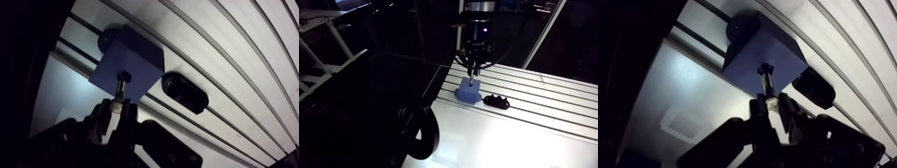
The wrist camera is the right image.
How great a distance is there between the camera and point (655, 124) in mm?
373

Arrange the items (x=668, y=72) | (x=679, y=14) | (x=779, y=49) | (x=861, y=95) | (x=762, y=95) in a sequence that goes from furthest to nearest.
1. (x=861, y=95)
2. (x=668, y=72)
3. (x=679, y=14)
4. (x=779, y=49)
5. (x=762, y=95)

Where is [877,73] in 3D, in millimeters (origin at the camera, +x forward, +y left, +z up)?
(300, -251, 20)

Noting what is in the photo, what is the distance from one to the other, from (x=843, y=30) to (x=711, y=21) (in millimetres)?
203

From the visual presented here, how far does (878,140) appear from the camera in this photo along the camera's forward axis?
0.432m

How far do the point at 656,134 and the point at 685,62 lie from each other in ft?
0.724

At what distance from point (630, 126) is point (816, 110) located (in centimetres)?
42.1

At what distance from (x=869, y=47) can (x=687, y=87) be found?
1.061ft

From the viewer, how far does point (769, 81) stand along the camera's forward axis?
194mm

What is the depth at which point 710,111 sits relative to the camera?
0.345 m

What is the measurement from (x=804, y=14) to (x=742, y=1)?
89mm

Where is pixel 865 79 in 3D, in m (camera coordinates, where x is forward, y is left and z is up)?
(0.310, -0.225, 0.008)

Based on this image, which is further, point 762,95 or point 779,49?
point 779,49

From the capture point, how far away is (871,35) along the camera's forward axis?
25.8 centimetres

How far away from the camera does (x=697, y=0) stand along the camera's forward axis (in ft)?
0.793

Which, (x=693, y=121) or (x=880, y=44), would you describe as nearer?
(x=880, y=44)

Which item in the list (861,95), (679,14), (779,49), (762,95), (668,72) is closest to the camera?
(762,95)

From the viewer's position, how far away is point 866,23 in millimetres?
246

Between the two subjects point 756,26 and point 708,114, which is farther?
point 708,114

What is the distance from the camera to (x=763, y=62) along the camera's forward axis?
216 mm

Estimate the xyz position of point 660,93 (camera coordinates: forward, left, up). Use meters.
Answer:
(0.320, 0.159, -0.017)

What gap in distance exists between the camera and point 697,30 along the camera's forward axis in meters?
0.263

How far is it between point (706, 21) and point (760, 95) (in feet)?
0.488
